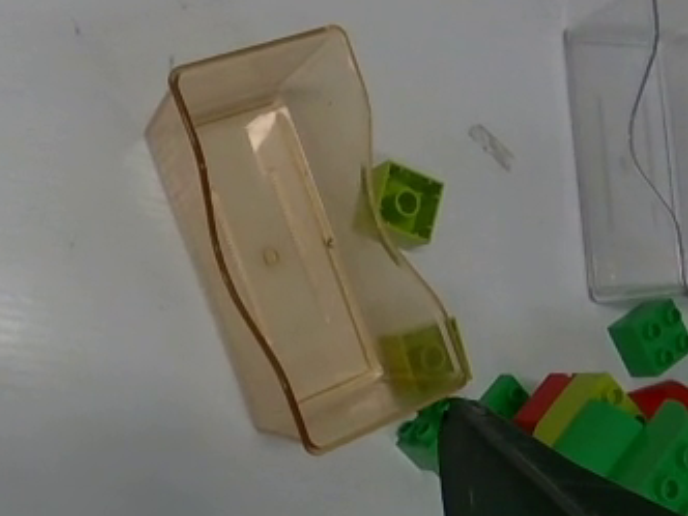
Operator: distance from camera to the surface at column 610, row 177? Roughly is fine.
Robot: Approx. 482mm
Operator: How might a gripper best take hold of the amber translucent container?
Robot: Gently, by one of its rims.
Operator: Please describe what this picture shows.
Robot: The picture shows an amber translucent container and a clear container on a pale surface, with green, red and yellow-green toy building blocks nearby.
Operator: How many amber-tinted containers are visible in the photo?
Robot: One.
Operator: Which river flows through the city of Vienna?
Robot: The Danube.
